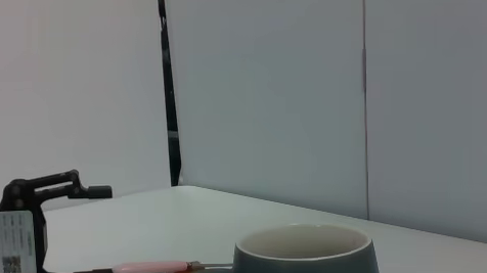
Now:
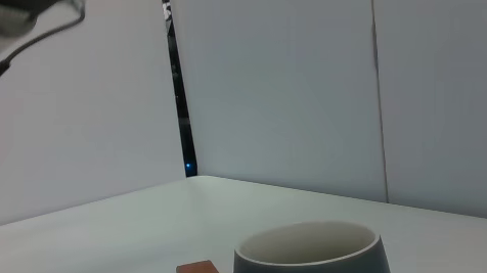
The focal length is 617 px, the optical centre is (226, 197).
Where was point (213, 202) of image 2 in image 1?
[198, 212]
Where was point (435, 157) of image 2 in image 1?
[415, 178]
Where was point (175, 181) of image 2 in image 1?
[160, 189]
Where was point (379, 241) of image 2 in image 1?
[370, 244]
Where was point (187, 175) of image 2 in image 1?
[173, 184]
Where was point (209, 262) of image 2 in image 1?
[200, 264]
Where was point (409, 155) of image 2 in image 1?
[391, 175]
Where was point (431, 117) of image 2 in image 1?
[414, 139]
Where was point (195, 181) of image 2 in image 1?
[180, 190]
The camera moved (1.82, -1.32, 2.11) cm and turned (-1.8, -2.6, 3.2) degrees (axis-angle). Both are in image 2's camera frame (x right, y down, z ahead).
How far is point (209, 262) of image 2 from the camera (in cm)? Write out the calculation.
In image 1: (200, 264)
Lens distortion: small
With the camera's turn undone = (200, 264) rotated by (1.8, 2.6, -3.2) degrees = (231, 245)
Shift in x = 231 − 209 = 22 px
Pixels from centre = 231 − 226 = 5 px
Depth = (focal length × move right − pixels from centre × move ahead) ÷ shift = (617 × 1.82 − 5 × 2.11) ÷ 22 = (1122.94 − 10.55) ÷ 22 = 1112.39 ÷ 22 = 50.6 cm
